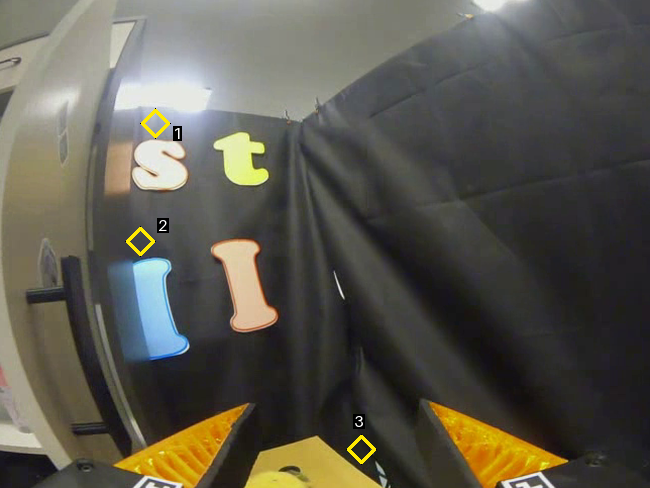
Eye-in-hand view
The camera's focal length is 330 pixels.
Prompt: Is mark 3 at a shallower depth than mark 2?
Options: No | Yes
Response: No

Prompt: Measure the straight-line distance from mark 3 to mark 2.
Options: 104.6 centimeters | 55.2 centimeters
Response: 104.6 centimeters

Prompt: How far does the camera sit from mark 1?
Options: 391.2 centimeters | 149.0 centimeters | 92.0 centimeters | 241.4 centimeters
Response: 92.0 centimeters

